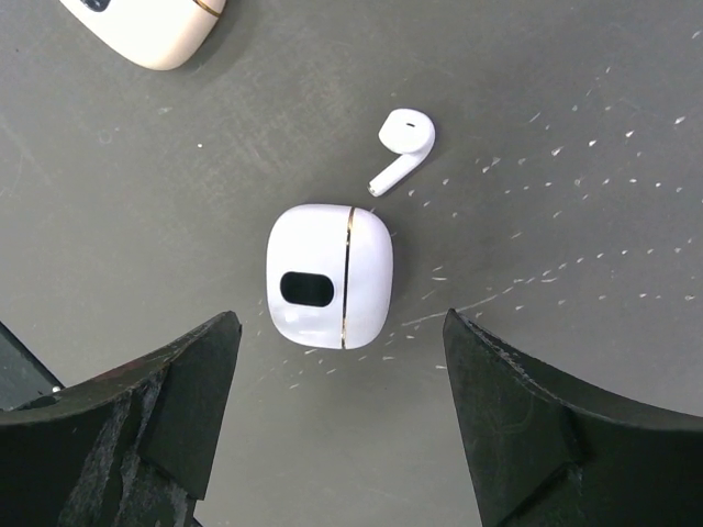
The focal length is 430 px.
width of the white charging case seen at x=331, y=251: 4.4 cm
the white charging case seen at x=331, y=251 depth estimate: 14.4 cm
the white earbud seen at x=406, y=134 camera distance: 14.0 cm
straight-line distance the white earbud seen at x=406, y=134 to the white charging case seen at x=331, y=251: 4.6 cm
